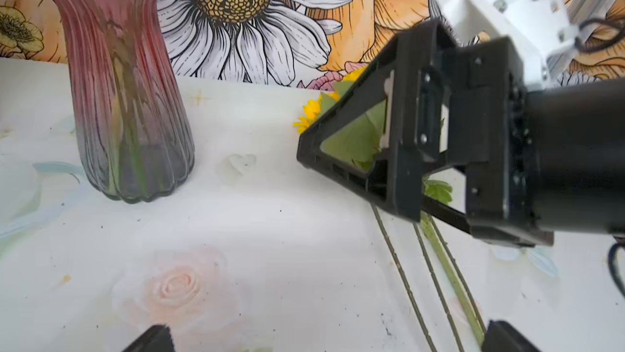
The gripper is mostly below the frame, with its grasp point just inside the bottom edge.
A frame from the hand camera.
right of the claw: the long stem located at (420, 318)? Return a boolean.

true

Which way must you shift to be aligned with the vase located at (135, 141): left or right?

left

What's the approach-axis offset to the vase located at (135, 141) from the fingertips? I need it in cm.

19.8 centimeters

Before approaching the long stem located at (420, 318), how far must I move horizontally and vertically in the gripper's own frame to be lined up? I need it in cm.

8.5 centimeters to the right, 17.9 centimeters down

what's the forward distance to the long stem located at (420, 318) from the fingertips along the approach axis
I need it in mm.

152 millimeters

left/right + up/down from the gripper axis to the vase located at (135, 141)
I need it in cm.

17.2 centimeters to the left, 2.6 centimeters down

